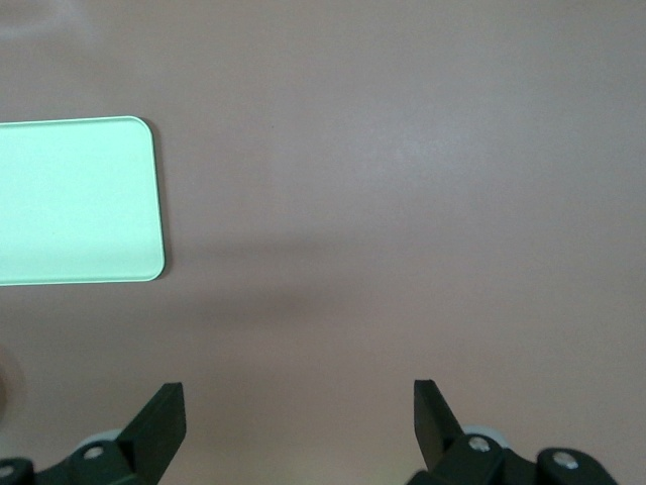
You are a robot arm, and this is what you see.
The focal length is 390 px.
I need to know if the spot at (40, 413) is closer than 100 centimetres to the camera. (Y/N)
Y
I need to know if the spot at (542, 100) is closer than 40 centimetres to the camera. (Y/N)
N
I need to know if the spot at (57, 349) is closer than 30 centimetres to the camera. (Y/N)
N
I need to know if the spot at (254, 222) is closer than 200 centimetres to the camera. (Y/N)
Y
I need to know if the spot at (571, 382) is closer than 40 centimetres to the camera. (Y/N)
N
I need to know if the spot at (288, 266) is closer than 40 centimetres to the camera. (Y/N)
N
